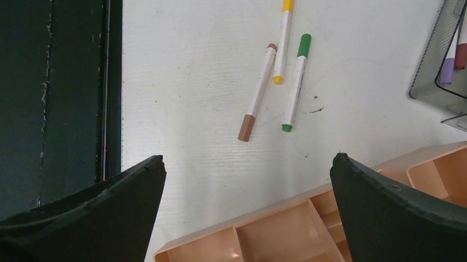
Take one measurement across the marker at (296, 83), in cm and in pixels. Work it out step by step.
Physical size ≈ 12.4 cm
Edges: (286, 131), (307, 34)
Size in the image = √((307 - 286)² + (131 - 34)²) = 99 px
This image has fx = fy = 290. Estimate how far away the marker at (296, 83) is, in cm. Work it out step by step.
Distance = focal length · physical size / size in the image = 290 · 12.4 / 99 = 36.3 cm
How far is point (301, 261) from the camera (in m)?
0.293
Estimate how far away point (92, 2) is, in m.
0.362
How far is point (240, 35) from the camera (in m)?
0.356
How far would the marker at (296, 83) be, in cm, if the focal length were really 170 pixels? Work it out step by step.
Distance = focal length · physical size / size in the image = 170 · 12.4 / 99 = 21.3 cm
